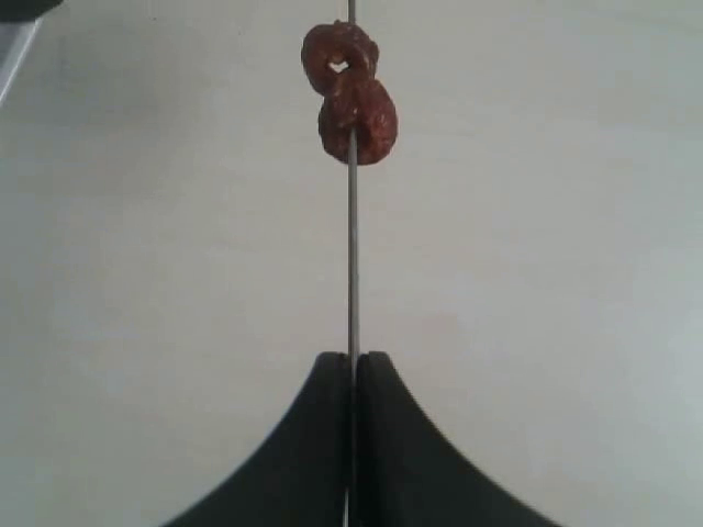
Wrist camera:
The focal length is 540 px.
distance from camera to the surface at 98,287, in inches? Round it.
About 10 inches

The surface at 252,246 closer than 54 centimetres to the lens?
Yes

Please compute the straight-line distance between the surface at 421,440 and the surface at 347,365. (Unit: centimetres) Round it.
About 3 centimetres

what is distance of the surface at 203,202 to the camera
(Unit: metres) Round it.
About 0.26 metres

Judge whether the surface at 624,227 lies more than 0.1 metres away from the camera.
Yes

